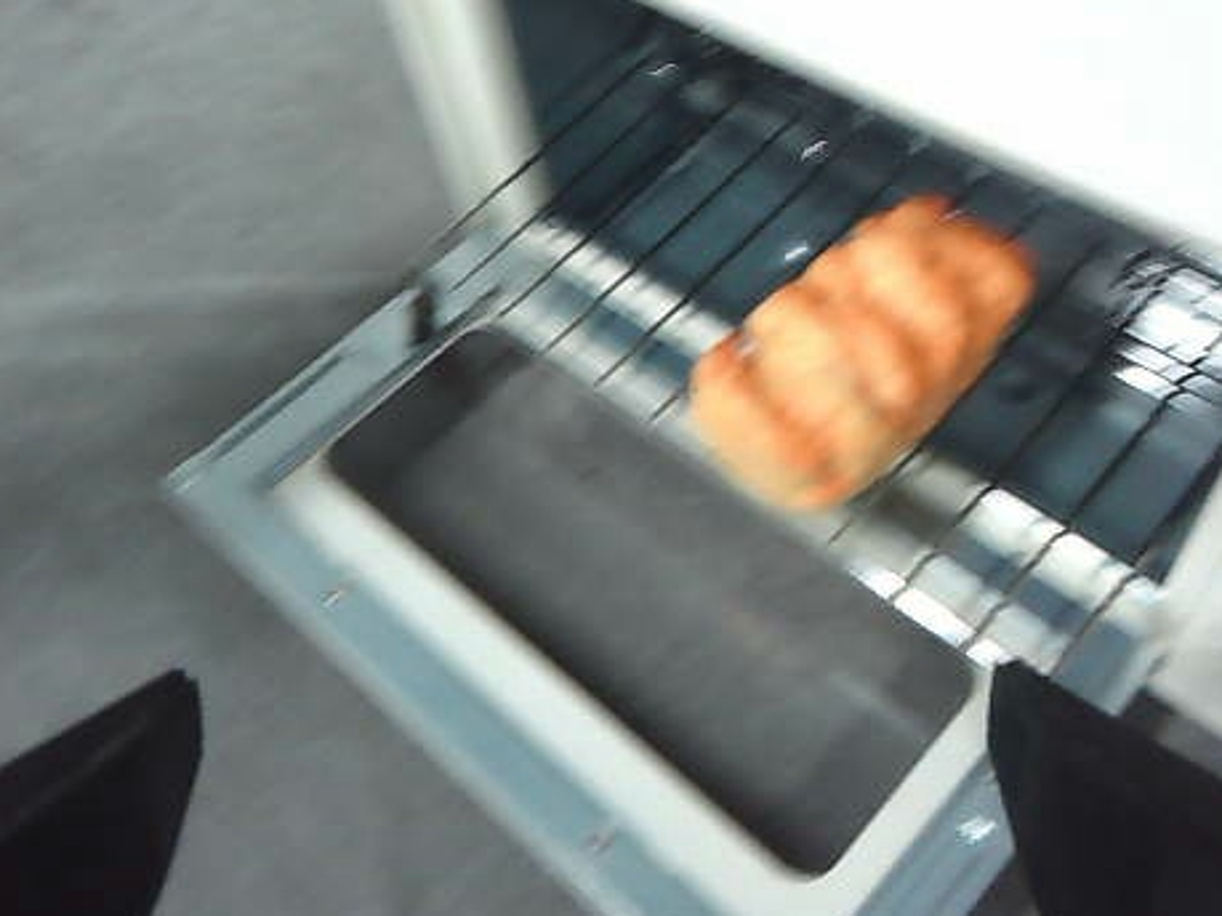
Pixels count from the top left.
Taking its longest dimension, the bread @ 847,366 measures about 4.0 inches.
